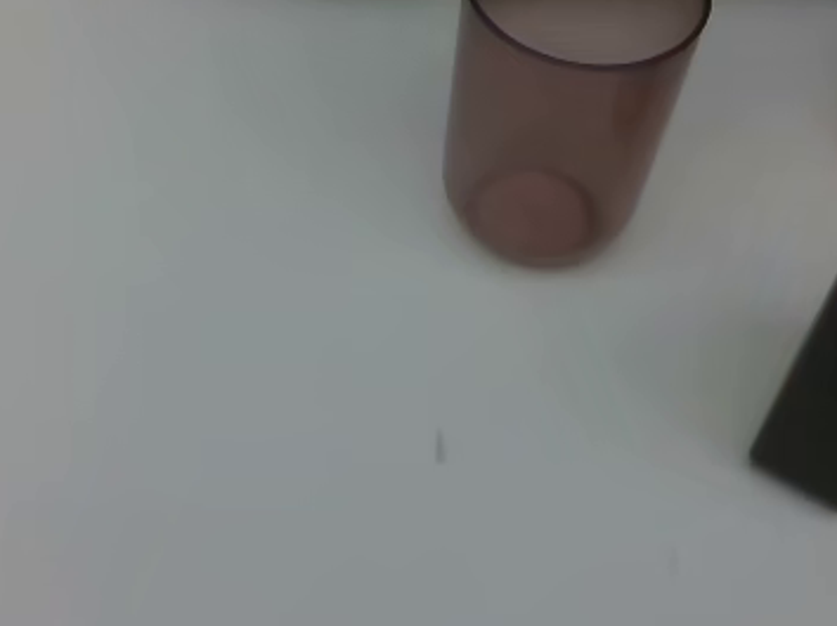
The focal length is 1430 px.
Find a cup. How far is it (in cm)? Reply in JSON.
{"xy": [585, 8], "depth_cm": 40.8}
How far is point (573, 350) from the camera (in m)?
0.443
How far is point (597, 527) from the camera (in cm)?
40.7
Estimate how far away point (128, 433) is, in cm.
41.5
